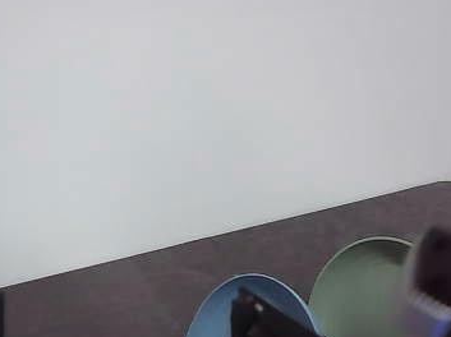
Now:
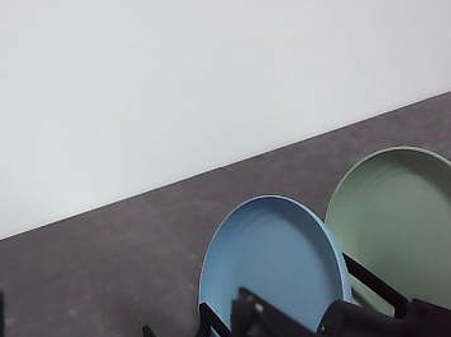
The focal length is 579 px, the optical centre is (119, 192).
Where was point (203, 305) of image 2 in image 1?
out of view
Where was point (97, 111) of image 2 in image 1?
[93, 173]
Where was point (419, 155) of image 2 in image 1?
[400, 246]
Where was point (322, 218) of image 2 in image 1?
[306, 300]
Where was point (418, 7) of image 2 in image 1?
[407, 101]
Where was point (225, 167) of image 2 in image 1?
[213, 238]
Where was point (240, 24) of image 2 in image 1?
[237, 103]
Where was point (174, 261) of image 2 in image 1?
[157, 329]
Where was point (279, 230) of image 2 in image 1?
hidden
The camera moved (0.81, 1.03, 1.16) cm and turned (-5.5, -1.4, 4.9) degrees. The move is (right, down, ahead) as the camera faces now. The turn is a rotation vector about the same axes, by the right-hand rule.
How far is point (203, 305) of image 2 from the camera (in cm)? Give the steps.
Same point in image 1: out of view, so can't triangulate
Estimated depth ≈ 59.1 cm
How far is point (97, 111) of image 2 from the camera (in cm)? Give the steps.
Same point in image 1: (93, 173)
Lens distortion: small
With the camera's turn undone = (93, 173) rotated by (5.5, 1.4, -4.9) degrees = (103, 119)
Parallax in y = 119 - 111 = 8 px, too small to triangulate
Estimated depth ≈ 86.6 cm
